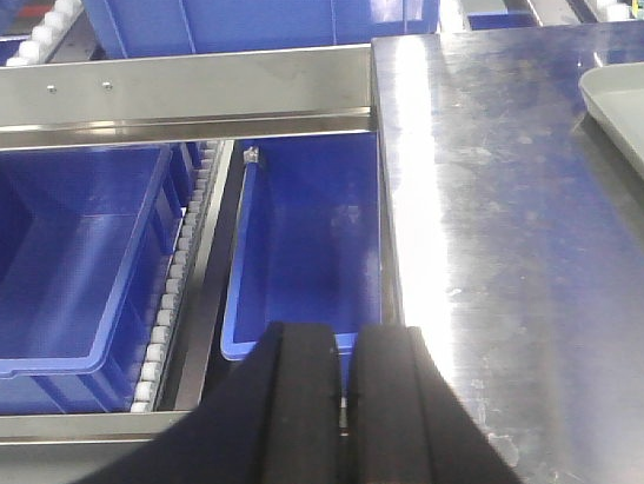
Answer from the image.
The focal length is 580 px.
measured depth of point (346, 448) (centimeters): 8.5
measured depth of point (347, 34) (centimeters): 53.3
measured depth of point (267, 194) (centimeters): 108.4
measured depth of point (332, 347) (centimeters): 11.1
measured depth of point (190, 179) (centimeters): 118.0
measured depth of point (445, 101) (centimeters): 41.0
